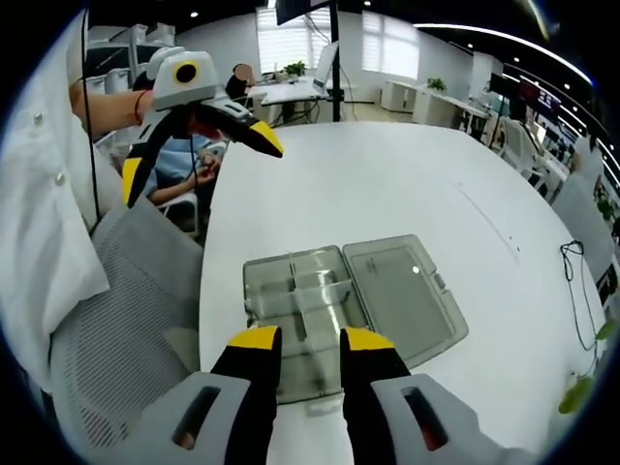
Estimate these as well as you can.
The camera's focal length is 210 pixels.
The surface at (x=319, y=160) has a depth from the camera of 48cm.
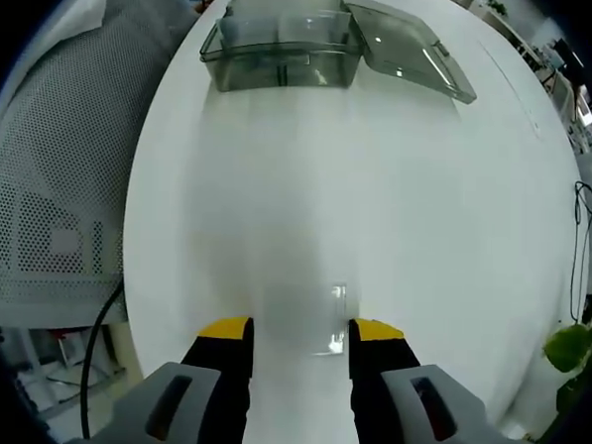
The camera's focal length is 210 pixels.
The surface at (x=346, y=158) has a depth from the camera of 13cm.
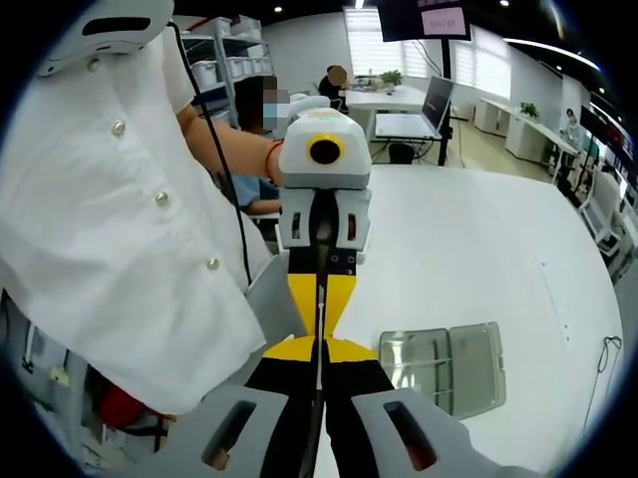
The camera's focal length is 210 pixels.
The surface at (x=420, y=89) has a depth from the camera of 326cm.
